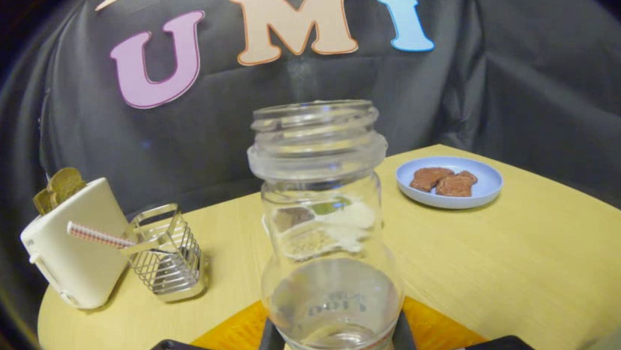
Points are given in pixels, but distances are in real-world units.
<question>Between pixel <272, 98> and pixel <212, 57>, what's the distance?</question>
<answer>They're about 20.1 centimeters apart.</answer>
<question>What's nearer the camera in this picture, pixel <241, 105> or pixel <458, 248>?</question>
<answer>Pixel <458, 248> is closest.</answer>
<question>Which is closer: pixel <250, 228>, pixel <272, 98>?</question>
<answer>Pixel <250, 228>, it seems.</answer>
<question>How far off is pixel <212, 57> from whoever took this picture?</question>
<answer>49.5 centimeters.</answer>
